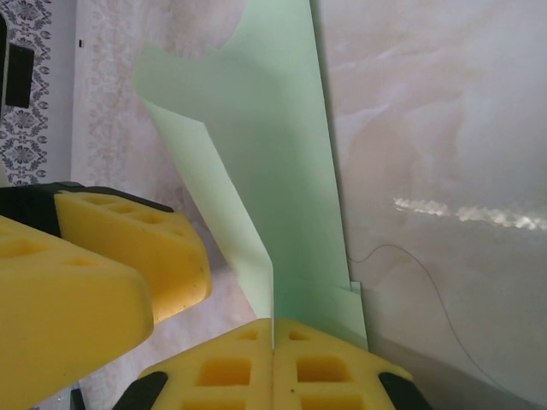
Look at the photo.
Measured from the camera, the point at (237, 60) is 117 millimeters away.
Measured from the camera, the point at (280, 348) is 72 millimeters away.
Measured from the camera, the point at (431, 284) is 69 millimeters away.
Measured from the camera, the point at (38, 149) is 546 millimeters away.
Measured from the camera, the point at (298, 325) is 83 millimeters away.
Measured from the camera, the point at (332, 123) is 92 millimeters away.
